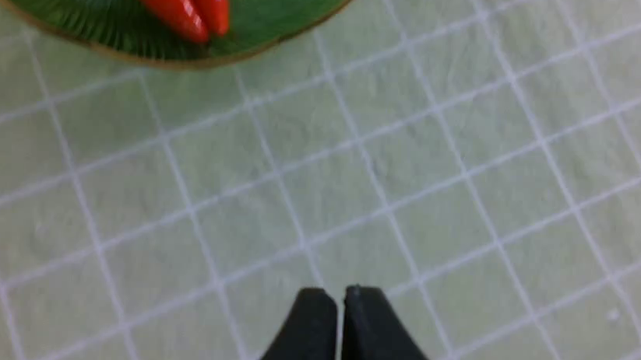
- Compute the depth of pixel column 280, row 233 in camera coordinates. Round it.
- Around 14 inches.
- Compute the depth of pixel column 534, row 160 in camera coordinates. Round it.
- Around 15 inches.
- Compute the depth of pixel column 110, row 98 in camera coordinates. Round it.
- Around 14 inches.
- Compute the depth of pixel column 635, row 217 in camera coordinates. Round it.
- Around 15 inches.
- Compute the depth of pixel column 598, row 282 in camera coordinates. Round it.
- Around 15 inches.
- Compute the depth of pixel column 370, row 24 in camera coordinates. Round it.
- Around 15 inches.
